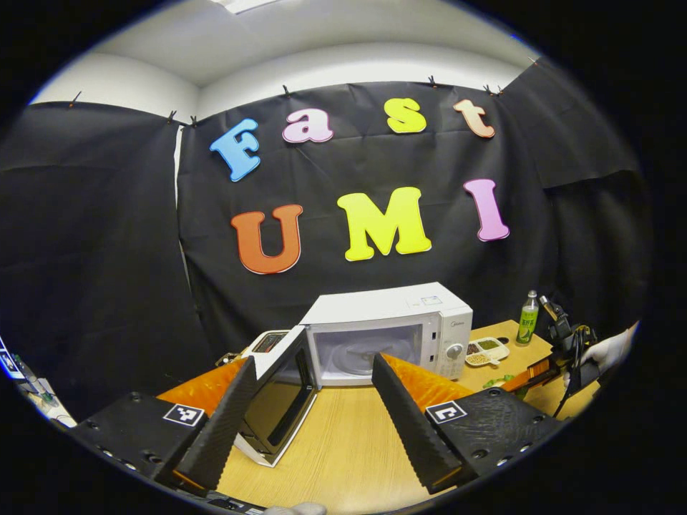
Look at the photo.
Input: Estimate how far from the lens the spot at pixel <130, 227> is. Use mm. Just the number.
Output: 565
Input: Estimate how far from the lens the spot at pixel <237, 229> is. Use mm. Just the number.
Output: 849
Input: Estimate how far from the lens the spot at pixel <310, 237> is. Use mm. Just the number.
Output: 875
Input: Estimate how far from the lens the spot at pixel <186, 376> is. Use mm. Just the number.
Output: 673
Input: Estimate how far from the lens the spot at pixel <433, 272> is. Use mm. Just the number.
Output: 852
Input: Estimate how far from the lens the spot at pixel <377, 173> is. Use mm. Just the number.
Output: 869
